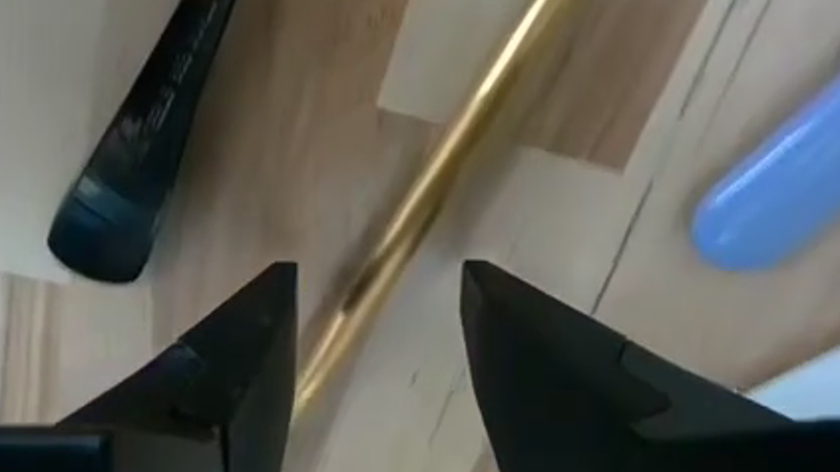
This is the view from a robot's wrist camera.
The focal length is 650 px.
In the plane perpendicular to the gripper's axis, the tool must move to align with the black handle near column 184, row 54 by 3.1 cm to the left and 4.0 cm up.
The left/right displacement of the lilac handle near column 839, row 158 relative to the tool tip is 7.3 cm to the right.
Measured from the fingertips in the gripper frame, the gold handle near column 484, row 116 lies 1.5 cm to the right, 3.0 cm up and 0.4 cm forward.
